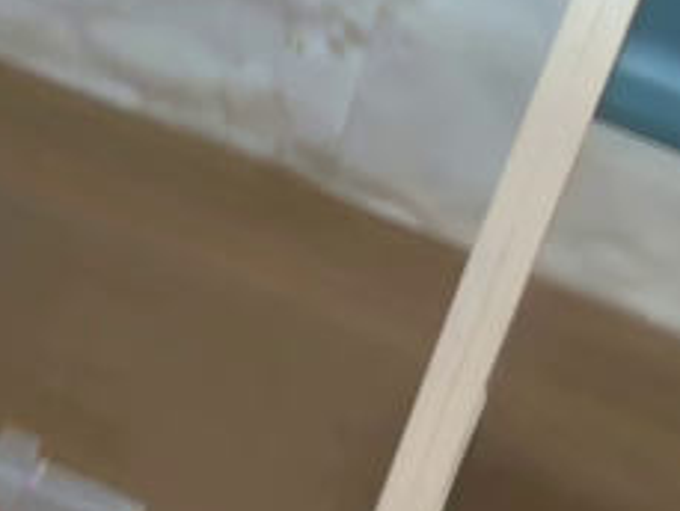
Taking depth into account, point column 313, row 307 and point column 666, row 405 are 8.5 in apart.
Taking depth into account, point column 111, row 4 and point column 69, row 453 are 14.6 in apart.
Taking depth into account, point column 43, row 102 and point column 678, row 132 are 19.6 in apart.
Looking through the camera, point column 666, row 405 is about 21.9 in away.
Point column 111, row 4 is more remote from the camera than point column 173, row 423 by 9.5 in.
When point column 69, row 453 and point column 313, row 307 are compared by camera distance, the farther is point column 313, row 307.
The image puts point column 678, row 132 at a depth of 12.1 in.
